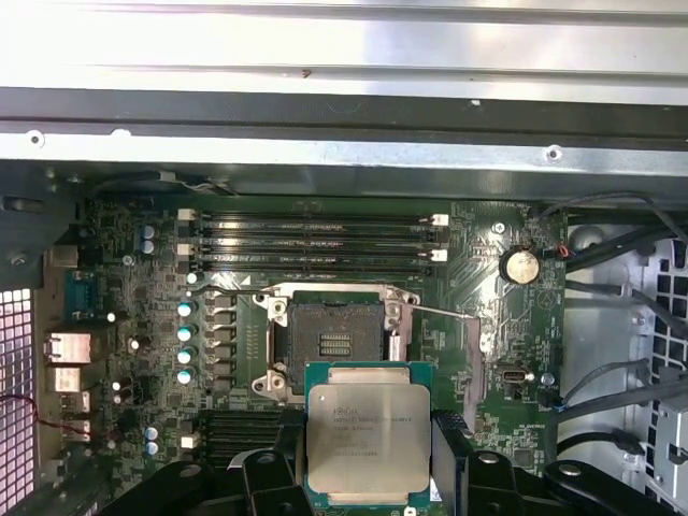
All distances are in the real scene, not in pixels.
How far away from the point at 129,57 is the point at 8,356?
0.200 metres

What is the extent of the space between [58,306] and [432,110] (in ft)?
0.797

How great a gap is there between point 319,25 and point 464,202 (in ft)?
0.507

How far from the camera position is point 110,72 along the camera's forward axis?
28.2 cm

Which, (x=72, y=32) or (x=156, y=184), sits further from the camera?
(x=72, y=32)

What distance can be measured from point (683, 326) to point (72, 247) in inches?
14.16

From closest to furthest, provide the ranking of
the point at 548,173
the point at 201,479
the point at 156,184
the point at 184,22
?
the point at 201,479
the point at 548,173
the point at 156,184
the point at 184,22

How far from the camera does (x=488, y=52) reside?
28.4 cm

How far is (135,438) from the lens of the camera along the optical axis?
0.880 feet

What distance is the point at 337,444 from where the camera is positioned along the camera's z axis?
0.459 feet

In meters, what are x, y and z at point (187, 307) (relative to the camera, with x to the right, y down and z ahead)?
(-0.095, 0.027, 0.258)

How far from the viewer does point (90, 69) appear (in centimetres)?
28.0

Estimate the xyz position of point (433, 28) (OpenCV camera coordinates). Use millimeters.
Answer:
(61, -158, 284)

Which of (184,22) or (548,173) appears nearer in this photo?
(548,173)

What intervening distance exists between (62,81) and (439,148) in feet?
0.925

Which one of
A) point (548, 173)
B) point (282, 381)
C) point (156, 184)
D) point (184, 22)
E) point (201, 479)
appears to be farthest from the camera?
point (184, 22)

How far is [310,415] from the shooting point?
142 millimetres

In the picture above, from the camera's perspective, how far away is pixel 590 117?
113 millimetres

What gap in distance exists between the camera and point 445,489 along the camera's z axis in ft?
0.390

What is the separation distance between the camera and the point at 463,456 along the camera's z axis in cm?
11.2

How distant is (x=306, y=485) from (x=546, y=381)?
0.626 feet

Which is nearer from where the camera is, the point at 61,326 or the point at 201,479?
the point at 201,479

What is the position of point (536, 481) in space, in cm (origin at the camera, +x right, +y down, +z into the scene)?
(4.6, 5.2, 10.1)
